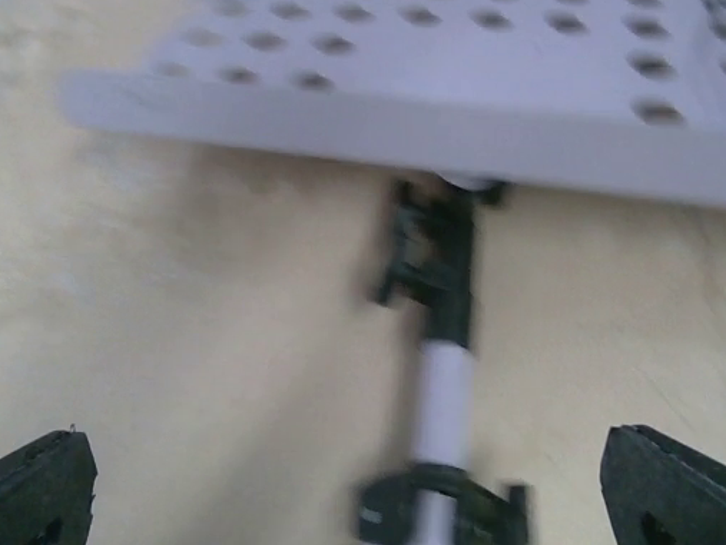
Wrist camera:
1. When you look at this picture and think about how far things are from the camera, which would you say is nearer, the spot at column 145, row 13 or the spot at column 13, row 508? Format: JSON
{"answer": "spot at column 13, row 508"}
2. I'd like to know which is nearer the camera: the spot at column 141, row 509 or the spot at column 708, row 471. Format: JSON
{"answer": "spot at column 708, row 471"}
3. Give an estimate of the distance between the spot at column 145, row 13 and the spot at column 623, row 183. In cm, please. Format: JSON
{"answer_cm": 38.4}
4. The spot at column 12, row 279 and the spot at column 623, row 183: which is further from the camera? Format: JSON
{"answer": "spot at column 12, row 279"}
